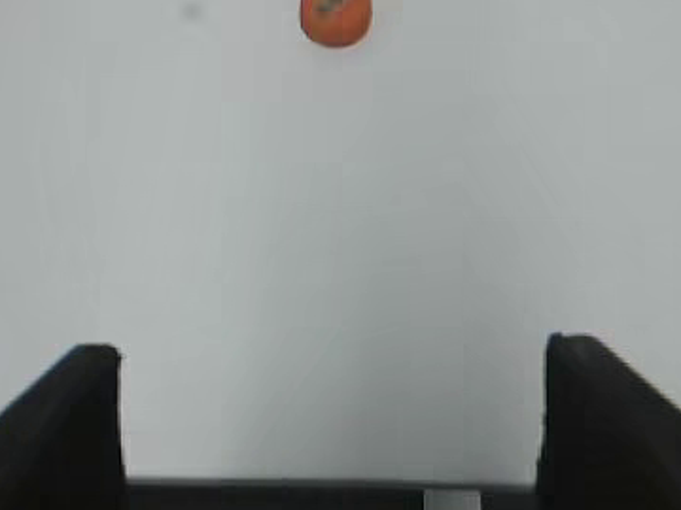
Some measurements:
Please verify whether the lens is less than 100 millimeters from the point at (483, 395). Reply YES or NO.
NO

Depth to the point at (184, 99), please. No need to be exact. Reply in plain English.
Estimated at 359 millimeters.

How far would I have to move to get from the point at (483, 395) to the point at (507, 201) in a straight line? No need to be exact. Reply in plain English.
I'd say 75 millimeters.

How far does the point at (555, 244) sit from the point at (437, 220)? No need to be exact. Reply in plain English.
Close to 45 millimeters.

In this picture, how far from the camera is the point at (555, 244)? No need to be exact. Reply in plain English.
I'd estimate 346 millimeters.

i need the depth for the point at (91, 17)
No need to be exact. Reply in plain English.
I'd estimate 368 millimeters.

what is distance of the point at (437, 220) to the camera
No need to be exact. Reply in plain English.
The camera is 347 millimeters from the point at (437, 220).

